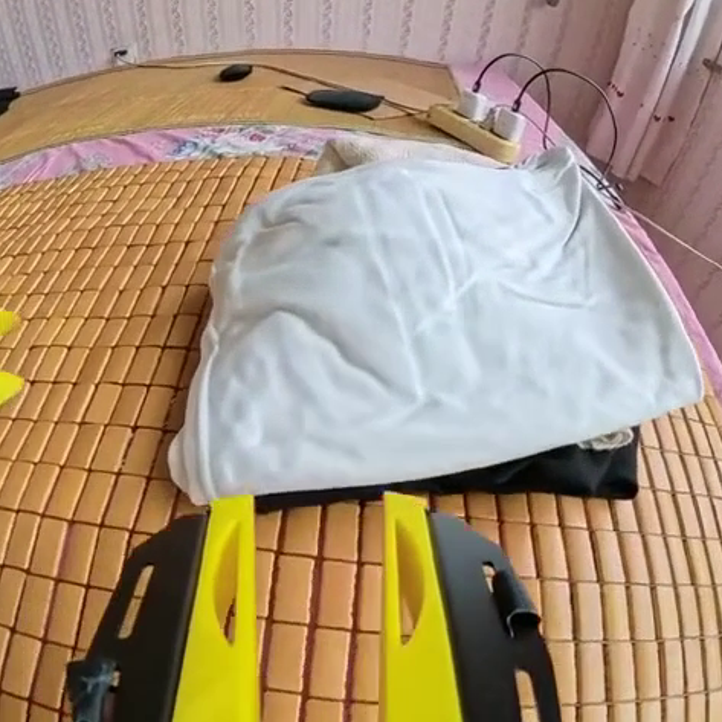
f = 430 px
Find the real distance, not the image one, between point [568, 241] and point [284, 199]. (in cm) around 20.5 cm
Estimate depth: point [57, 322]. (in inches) around 13.1 in
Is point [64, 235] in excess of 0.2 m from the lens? yes
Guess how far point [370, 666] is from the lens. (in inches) around 7.2 in
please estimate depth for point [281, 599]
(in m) around 0.200 m
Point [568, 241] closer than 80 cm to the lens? yes
